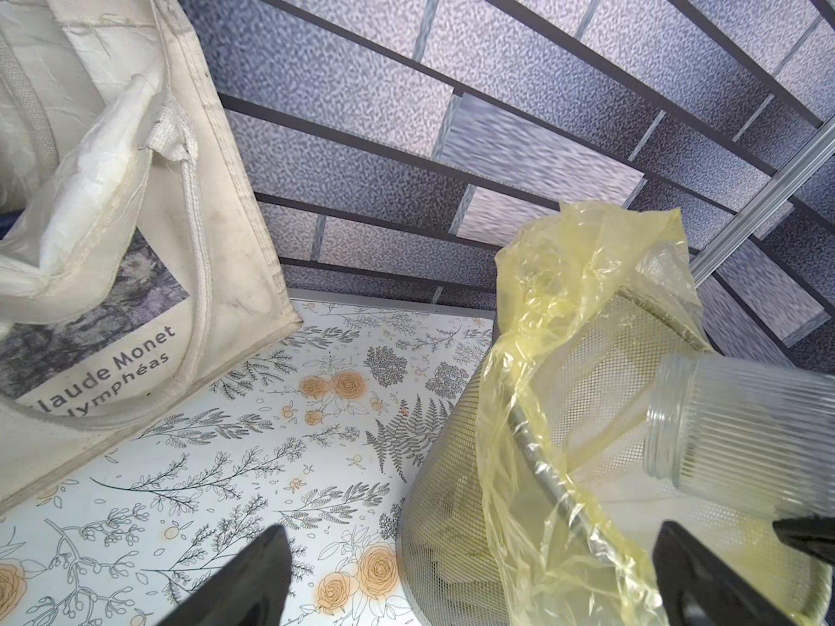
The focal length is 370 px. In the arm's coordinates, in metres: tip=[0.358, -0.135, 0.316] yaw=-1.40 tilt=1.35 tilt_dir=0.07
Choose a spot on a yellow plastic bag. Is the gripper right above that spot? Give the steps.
Yellow plastic bag: pixel (600, 306)
Spot straight below the gripper: below the image
Offset right in the image ≈ 0.067 m
Offset up in the image ≈ 0.108 m
Image right, in the arm's axes = (cos(yaw), sin(yaw)) = (cos(-1.40), sin(-1.40)) = (0.170, -0.985)
Image up, in the arm's axes = (-sin(yaw), cos(yaw)) = (0.985, 0.170)
Move = offset right × image right + offset up × image up = 0.067 × (0.170, -0.985) + 0.108 × (0.985, 0.170) = (0.118, -0.048) m
New position = tip + move = (0.358, -0.135) + (0.118, -0.048) = (0.476, -0.183) m
Length of the move = √(0.118² + (-0.048)²) = 0.127 m
Lined up (within 0.02 m)? 0.127 ≥ 0.02, so no
